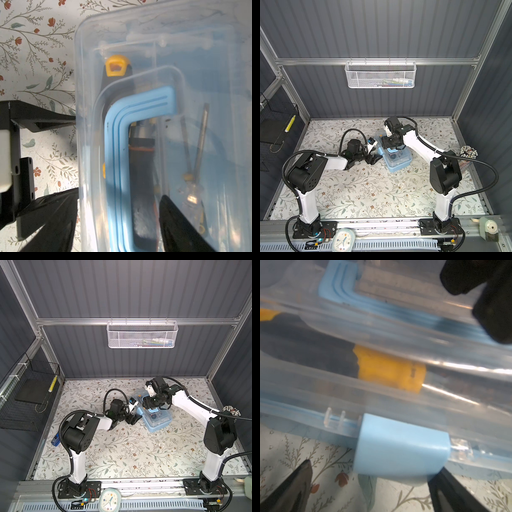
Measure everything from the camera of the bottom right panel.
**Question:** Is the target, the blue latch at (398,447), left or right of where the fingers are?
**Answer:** right

